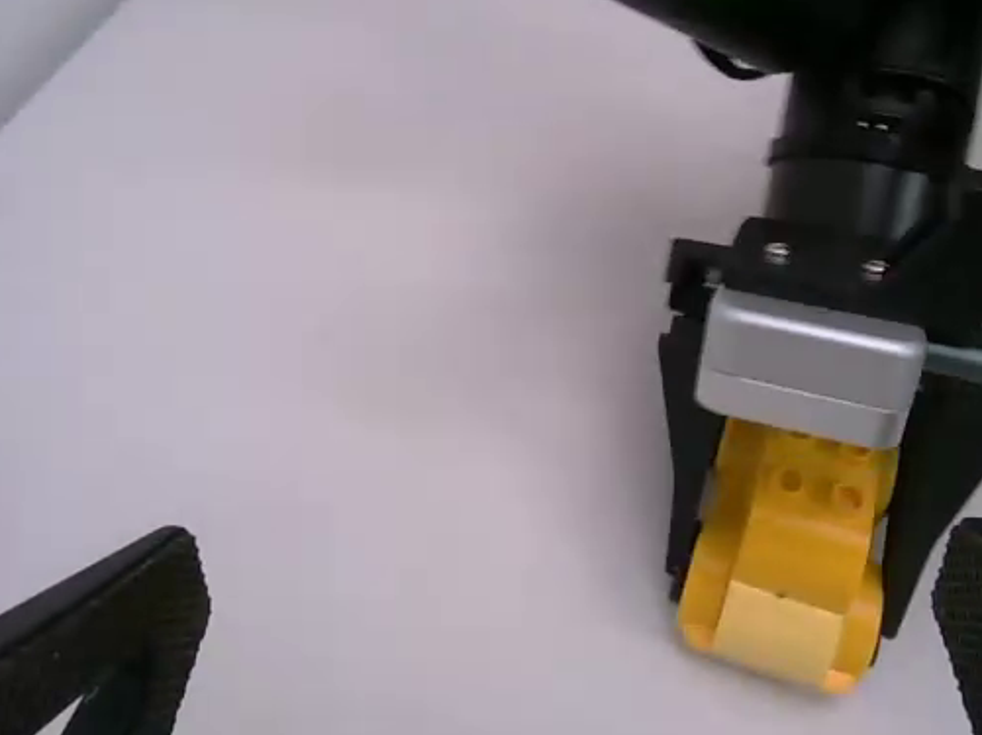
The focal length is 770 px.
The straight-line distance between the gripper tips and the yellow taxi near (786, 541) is fourteen centimetres.
